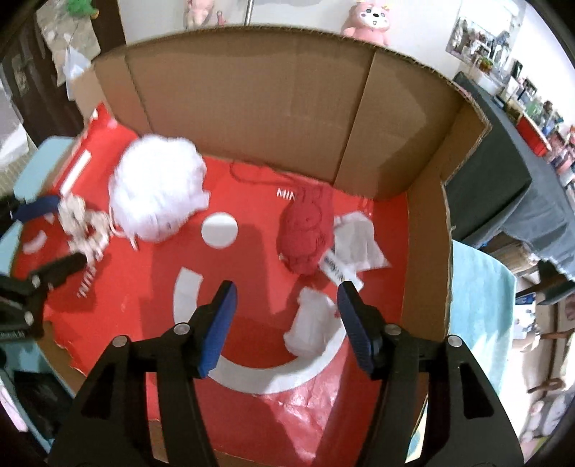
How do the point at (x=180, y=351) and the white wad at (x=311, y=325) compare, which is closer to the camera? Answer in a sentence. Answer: Of the point at (x=180, y=351) and the white wad at (x=311, y=325), the shallower in depth is the point at (x=180, y=351).
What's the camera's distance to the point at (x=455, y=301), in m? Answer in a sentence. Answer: The point at (x=455, y=301) lies at roughly 0.166 m from the camera.
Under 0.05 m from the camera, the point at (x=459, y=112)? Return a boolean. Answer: false
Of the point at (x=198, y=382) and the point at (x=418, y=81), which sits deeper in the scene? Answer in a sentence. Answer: Comparing the point at (x=198, y=382) with the point at (x=418, y=81), the object at greater depth is the point at (x=198, y=382).
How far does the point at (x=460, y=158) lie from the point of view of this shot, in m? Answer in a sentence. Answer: In camera coordinates, the point at (x=460, y=158) has a depth of 0.102 m.
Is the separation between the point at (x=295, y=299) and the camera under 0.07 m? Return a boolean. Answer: false
